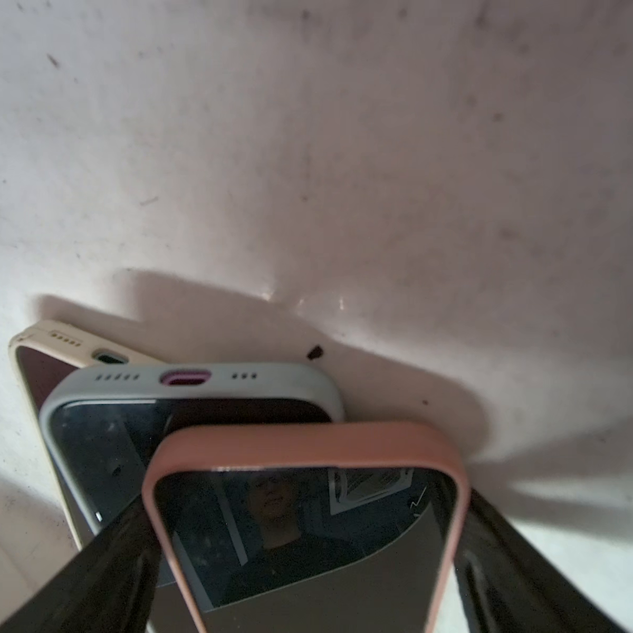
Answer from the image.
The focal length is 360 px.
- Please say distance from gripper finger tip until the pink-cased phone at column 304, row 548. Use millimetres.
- 8 millimetres
